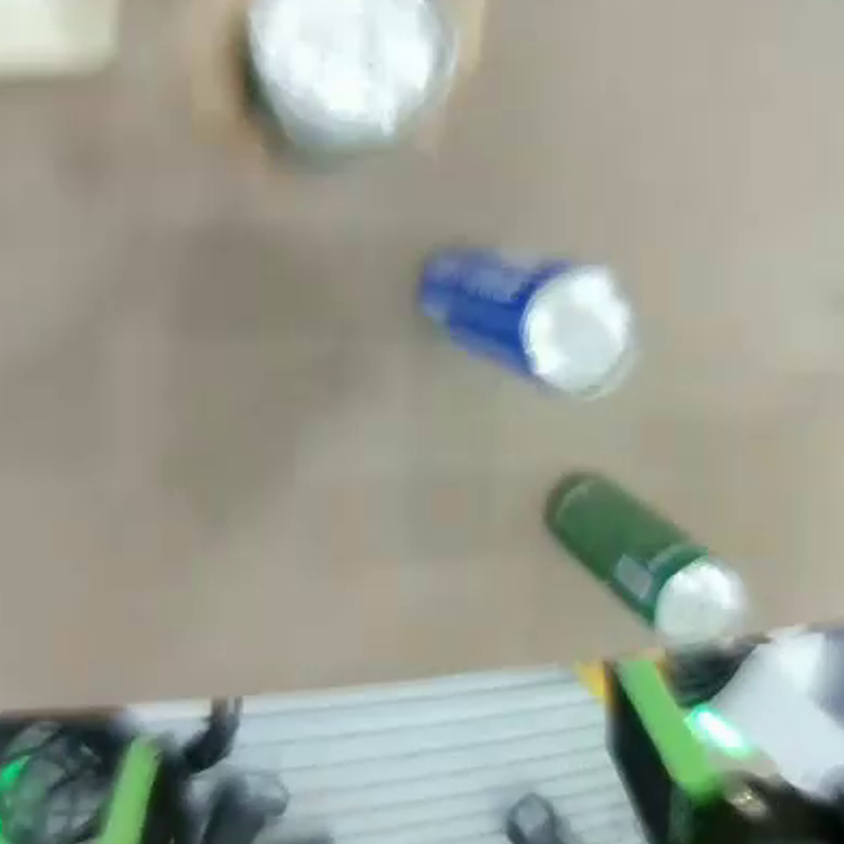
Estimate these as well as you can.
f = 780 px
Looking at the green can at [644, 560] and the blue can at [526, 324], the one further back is the green can.
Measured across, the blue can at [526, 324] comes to 4.5 centimeters.
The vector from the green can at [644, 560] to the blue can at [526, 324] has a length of 15.8 centimeters.
